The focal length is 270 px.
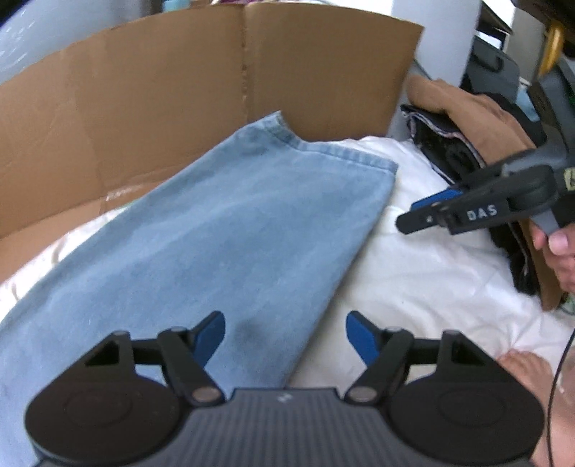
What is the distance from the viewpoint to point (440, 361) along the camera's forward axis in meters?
0.065

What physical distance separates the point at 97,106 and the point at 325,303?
0.980 ft

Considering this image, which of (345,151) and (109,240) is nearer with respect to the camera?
(109,240)

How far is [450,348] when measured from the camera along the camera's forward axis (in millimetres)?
71

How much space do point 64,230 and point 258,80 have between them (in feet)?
0.926

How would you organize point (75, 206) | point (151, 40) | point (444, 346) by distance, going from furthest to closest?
point (75, 206)
point (151, 40)
point (444, 346)

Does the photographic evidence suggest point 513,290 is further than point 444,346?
Yes

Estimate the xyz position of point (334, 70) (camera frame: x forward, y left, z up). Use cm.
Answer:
(27.3, -5.7, 21.2)

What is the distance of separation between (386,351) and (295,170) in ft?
0.774

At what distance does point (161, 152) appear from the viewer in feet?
0.909

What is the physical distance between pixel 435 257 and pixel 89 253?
327 mm

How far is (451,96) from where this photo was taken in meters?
0.235

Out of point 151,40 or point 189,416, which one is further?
point 151,40

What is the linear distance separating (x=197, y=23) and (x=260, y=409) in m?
0.296

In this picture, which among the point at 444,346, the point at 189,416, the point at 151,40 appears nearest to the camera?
the point at 189,416

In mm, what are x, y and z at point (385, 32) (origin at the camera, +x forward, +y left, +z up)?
(225, -117, 252)

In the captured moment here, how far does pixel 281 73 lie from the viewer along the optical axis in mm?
258

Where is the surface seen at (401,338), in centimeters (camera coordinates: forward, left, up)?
(8.4, -4.1, -3.4)

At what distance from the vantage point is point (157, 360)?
0.080m

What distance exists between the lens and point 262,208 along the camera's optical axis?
0.240 m

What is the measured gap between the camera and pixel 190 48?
201 millimetres

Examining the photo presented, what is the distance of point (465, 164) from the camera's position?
0.796ft

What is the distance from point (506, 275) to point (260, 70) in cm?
34.9
